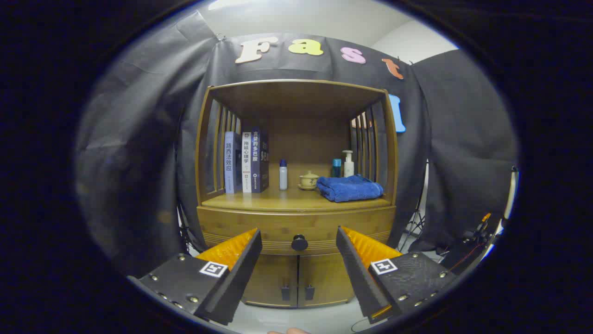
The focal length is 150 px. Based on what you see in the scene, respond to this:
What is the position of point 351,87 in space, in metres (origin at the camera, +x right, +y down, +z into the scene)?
(0.150, -0.285, 0.355)

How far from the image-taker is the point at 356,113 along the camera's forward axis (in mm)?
583

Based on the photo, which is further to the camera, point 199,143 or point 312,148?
point 312,148

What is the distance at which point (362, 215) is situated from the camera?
1.149 feet

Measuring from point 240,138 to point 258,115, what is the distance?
0.163m

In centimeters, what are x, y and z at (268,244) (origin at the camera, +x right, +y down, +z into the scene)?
(-8.0, 20.9, 34.2)

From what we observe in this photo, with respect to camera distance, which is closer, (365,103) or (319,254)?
(319,254)

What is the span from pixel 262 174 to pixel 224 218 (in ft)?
0.921

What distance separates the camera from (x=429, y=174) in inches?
31.14

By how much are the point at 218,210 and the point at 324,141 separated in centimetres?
56.6

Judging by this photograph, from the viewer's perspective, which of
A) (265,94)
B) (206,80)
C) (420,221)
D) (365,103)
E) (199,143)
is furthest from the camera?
(420,221)

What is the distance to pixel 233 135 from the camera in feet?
1.618

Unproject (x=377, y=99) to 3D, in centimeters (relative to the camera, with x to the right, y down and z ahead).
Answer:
(26.0, -28.5, 40.2)

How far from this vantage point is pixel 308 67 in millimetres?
676

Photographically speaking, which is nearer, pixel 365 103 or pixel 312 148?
pixel 365 103

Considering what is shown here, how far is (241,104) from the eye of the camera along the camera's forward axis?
475mm

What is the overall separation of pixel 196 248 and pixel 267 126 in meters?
0.913

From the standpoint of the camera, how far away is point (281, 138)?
2.278 feet

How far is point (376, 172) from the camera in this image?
46.3 centimetres

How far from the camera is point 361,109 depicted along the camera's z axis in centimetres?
52.2

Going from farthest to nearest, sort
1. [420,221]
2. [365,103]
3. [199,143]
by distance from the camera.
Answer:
1. [420,221]
2. [365,103]
3. [199,143]

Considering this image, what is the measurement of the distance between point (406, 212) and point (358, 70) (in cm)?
116.2

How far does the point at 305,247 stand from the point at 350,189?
212 mm
